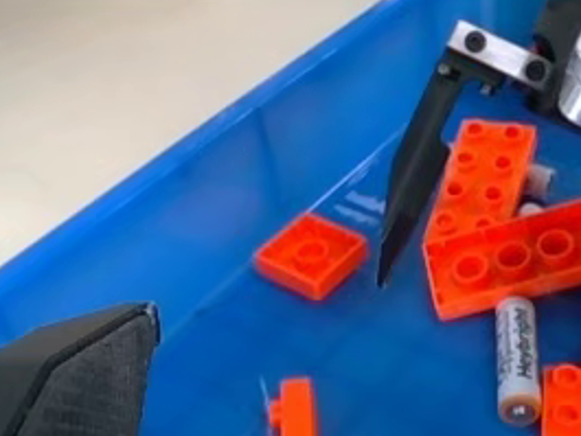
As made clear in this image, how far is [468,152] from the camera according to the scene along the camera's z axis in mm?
323

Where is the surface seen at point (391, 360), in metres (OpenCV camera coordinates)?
(0.032, 0.046, 0.278)

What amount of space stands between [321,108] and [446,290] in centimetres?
9.0

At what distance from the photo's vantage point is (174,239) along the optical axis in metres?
0.293

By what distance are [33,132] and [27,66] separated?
74 millimetres

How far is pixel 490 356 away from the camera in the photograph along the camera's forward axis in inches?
10.69

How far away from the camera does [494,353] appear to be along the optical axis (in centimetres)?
27.2

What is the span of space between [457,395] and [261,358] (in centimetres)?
6.6

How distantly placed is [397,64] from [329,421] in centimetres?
16.7

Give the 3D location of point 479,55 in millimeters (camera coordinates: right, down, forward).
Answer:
(53, -46, 247)

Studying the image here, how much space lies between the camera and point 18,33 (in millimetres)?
534

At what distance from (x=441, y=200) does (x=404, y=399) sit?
0.275 feet

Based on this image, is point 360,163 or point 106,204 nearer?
point 106,204

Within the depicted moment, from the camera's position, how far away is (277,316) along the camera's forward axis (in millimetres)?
301

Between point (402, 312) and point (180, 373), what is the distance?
0.250 feet

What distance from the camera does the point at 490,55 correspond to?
0.805ft

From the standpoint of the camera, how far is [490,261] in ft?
0.950

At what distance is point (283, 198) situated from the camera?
0.331m

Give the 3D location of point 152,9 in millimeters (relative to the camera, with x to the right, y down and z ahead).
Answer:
(-82, -124, 538)
